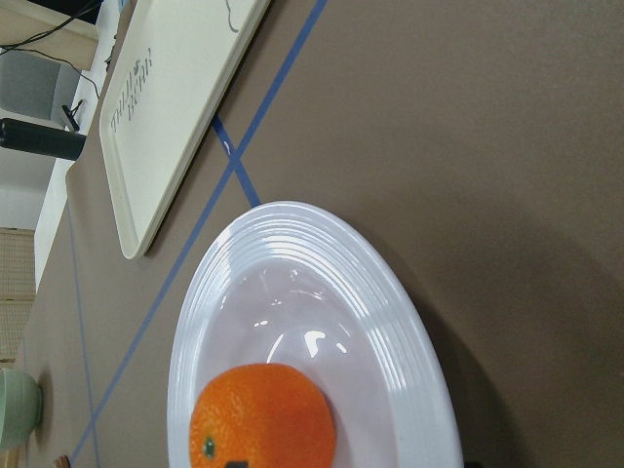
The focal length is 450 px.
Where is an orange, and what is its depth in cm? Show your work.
Pixel: (260, 416)
Endpoints: (192, 415), (331, 415)
Size in pixels = 331 - 192 = 139 px
True size ≈ 6.3 cm
Distance from the camera = focal length * true size / size in pixels = 450 * 6.3 / 139 = 20.4 cm
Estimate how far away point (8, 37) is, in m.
1.099
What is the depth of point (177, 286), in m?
0.392
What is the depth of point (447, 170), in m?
0.194
